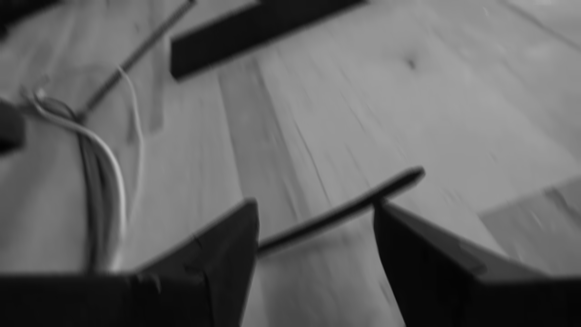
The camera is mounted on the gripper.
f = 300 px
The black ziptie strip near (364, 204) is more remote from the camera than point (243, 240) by 45 mm.
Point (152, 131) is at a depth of 197 mm.
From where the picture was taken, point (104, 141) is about 206 mm away.
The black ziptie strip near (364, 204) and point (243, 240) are 63 mm apart.
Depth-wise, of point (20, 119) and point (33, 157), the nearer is point (20, 119).
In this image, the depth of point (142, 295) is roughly 35 mm.
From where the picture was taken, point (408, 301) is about 80 mm away.
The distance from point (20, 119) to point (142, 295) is 152 mm.
